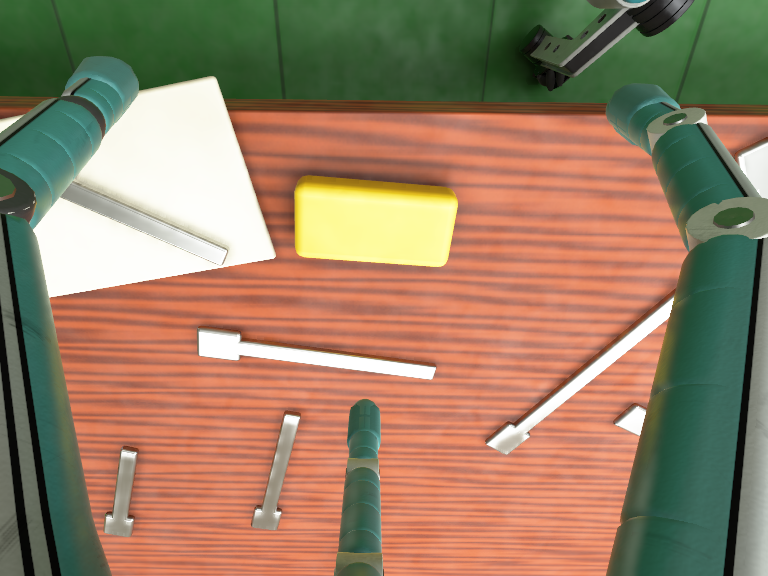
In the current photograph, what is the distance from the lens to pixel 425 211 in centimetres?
33.3

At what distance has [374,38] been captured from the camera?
3.212ft

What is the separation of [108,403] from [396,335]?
0.987ft

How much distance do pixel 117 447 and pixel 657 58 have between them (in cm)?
123.3

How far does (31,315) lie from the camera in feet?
0.20

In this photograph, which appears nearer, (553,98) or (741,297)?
(741,297)

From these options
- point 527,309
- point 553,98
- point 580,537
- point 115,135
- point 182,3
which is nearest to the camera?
point 115,135

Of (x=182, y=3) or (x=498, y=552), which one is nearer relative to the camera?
(x=498, y=552)

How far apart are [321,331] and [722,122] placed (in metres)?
0.36

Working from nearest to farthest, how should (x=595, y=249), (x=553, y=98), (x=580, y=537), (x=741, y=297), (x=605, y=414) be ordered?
(x=741, y=297) → (x=595, y=249) → (x=605, y=414) → (x=580, y=537) → (x=553, y=98)

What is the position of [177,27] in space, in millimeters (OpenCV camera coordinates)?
(-432, -545, 960)

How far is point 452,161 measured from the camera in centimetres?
34.5

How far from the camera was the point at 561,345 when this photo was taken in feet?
1.44

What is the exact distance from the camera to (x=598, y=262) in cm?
39.3

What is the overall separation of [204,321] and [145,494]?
0.27m

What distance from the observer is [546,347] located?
0.44m

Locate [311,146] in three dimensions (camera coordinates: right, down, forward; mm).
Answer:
(-53, -104, 337)

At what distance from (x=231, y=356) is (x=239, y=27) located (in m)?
0.83

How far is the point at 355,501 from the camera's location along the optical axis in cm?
16.4

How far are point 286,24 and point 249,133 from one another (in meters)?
0.78

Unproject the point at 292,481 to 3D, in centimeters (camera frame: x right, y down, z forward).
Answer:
(-10.6, 22.5, 53.3)

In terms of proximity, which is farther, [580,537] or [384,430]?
[580,537]

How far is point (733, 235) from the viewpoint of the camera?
0.249 feet
